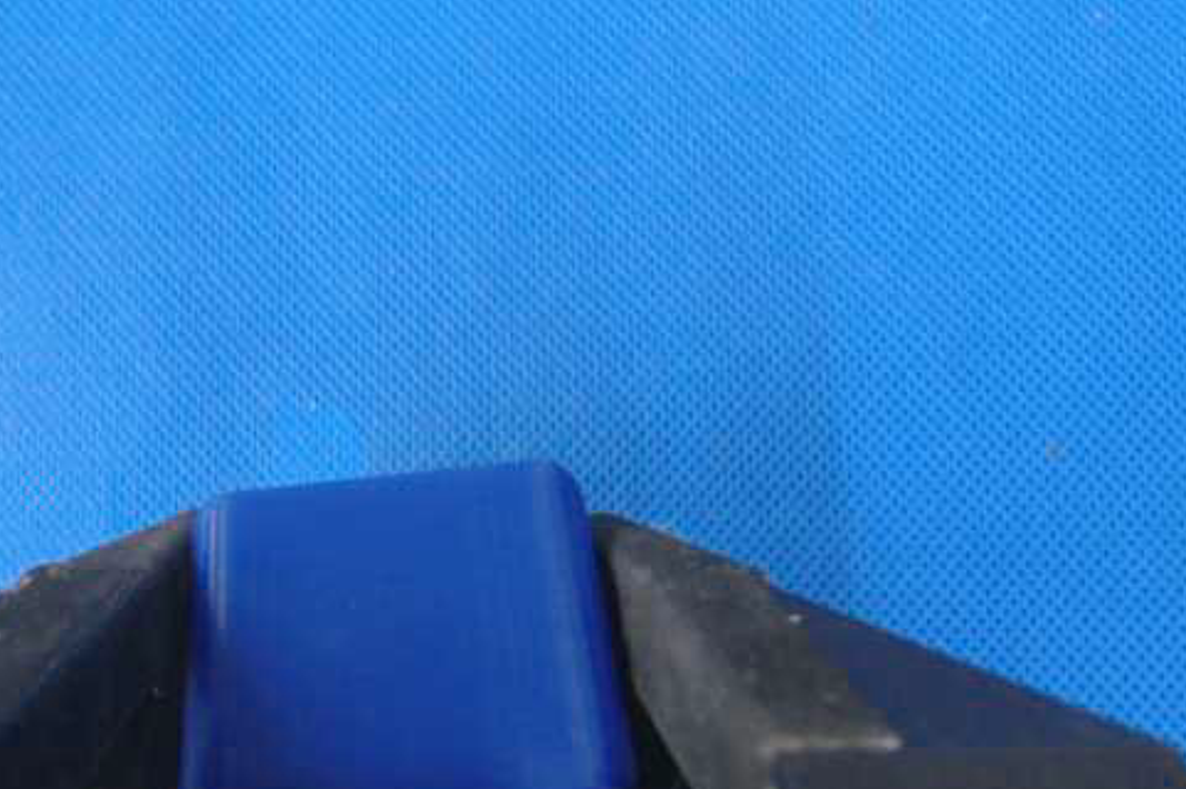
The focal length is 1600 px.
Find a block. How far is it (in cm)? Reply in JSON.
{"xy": [403, 679], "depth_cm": 13.5}
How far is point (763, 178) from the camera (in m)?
0.213
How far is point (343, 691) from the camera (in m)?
0.134
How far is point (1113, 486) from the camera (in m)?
0.200
